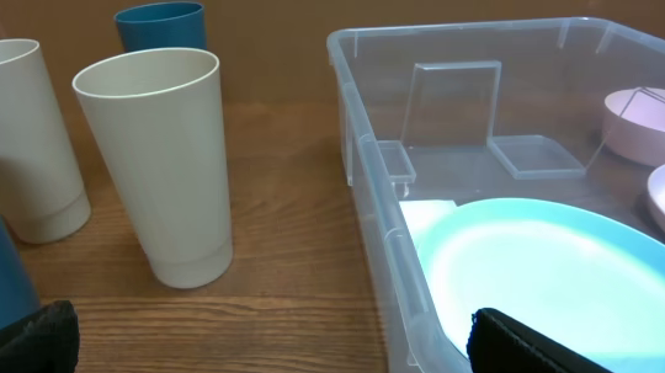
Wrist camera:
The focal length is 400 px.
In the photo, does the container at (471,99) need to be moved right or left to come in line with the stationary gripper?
Left
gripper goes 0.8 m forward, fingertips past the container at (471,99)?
Yes
